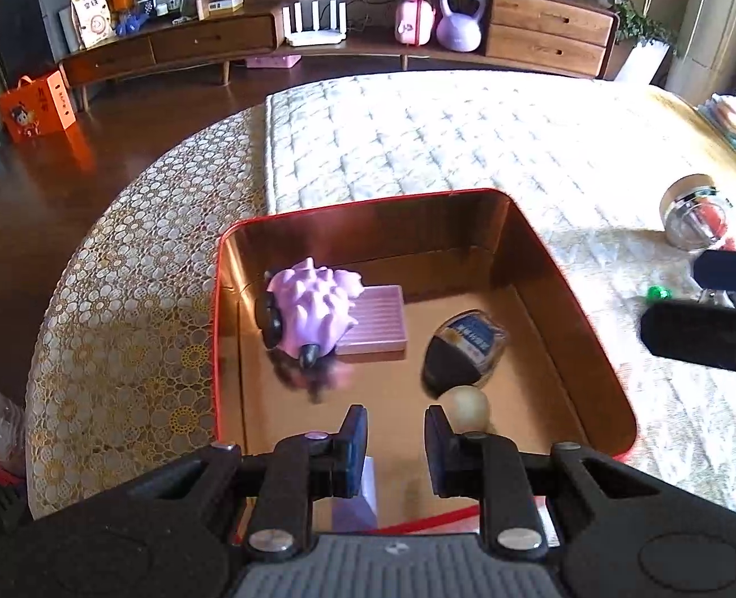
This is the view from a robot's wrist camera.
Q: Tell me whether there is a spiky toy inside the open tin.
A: Yes, there is a spiky toy inside the open tin.
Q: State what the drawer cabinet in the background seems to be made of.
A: Brown wood
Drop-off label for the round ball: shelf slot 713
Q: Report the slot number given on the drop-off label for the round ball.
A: The round ball should go to shelf slot 713.
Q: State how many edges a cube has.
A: A cube has 12 edges.
Q: In this picture, how far from the camera is the red tin box at (514, 232)?
A: approximately 25.4 cm
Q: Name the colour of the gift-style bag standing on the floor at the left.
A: The bag on the floor is orange.
